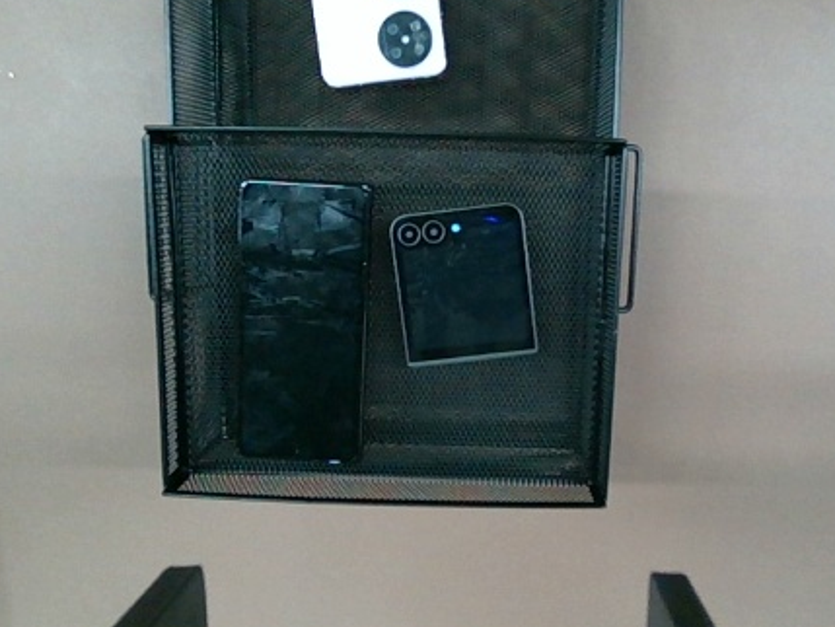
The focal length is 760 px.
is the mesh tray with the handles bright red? no, it's black
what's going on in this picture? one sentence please it's a top-down view of black mesh trays on a plain beige surface with a few phones lying in them, and the dark tips of a gripper at the bottom edge.
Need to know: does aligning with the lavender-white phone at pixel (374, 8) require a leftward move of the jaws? yes
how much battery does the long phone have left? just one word unknown
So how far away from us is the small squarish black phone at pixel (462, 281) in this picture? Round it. approximately 40 centimetres
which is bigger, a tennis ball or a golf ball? a tennis ball
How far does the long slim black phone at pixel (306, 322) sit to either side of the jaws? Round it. 8 centimetres to the left
